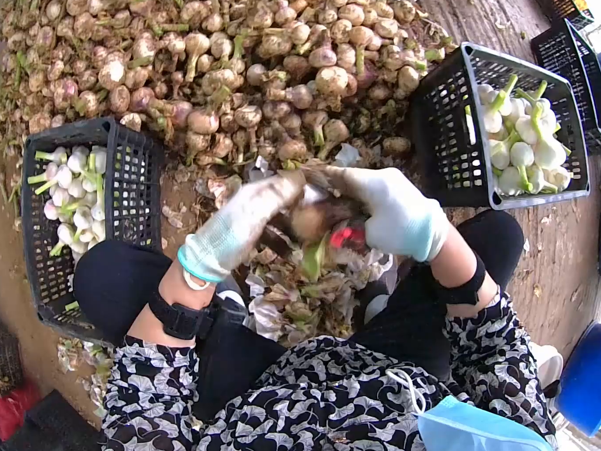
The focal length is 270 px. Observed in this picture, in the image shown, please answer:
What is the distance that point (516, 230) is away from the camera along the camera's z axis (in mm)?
328

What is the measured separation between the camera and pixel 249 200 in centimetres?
23.8

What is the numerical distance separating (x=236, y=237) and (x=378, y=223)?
129mm

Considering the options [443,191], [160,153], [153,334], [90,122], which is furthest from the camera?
[160,153]

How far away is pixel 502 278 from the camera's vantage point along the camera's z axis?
0.333m

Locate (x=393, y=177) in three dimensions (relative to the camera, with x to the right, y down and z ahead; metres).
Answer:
(0.087, -0.043, 0.238)

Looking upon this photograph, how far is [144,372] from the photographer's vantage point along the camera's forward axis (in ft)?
0.702

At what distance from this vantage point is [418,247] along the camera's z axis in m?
0.231

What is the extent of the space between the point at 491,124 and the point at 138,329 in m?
0.652

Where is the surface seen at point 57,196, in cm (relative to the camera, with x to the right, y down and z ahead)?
(-56.3, -5.4, 43.9)

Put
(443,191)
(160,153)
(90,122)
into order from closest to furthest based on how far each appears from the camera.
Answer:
(90,122) < (443,191) < (160,153)

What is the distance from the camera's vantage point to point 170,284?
0.233 m

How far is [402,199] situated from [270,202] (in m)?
0.118

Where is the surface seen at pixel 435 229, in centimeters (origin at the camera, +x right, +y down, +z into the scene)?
(12.2, 0.5, 22.4)

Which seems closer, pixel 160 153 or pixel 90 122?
pixel 90 122

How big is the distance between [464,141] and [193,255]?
459 millimetres

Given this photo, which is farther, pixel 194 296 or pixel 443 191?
pixel 443 191

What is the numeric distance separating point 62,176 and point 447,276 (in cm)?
71.9

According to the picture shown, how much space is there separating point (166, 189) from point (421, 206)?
1.874 ft

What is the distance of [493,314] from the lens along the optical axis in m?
0.233

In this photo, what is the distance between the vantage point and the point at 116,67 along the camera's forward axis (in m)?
0.390

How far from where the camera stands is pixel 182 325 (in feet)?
0.767

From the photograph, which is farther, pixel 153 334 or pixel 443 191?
pixel 443 191
